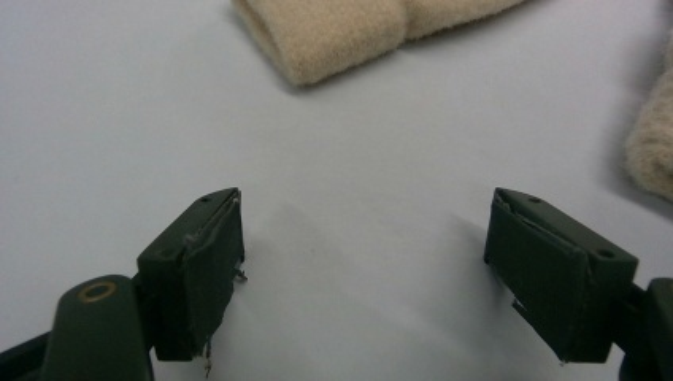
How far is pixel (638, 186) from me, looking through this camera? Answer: 11.8 centimeters
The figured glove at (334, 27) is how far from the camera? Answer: 12.9 centimeters
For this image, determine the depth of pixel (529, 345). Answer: 9.4 centimeters
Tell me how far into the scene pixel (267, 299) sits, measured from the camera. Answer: 9.9 centimeters
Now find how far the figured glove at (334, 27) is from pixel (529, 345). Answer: 12.2 centimeters
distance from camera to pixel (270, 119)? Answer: 13.1 centimeters
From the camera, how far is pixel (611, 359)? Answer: 8.1 centimeters
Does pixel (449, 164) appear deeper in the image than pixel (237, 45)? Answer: No
